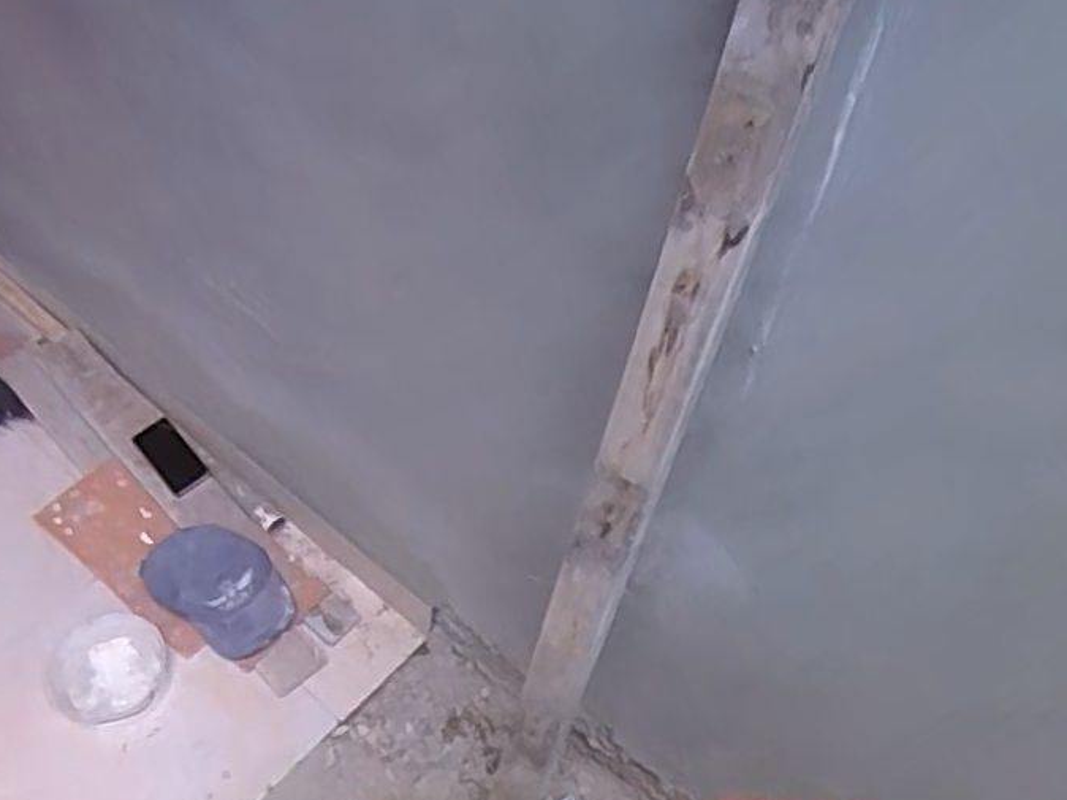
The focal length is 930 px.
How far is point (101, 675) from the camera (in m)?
1.496
